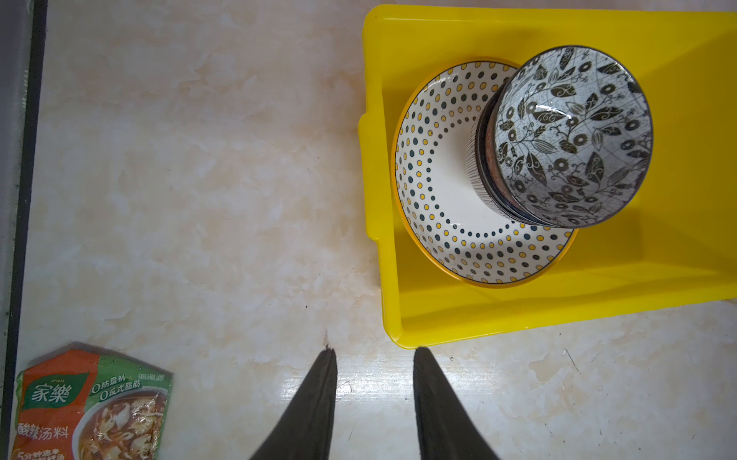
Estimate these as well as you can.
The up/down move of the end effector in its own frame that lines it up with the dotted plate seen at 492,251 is 5.8 cm down.
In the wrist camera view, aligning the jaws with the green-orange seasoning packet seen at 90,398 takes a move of 25.7 cm left and 15.6 cm down.
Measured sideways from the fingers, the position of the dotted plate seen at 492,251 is 12.6 cm right.
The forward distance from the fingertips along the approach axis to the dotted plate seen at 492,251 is 16.1 cm.
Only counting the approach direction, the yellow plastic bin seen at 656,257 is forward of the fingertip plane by 19.7 cm.
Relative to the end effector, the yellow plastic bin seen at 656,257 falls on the right.
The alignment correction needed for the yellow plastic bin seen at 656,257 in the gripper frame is 35.1 cm right and 9.3 cm down.
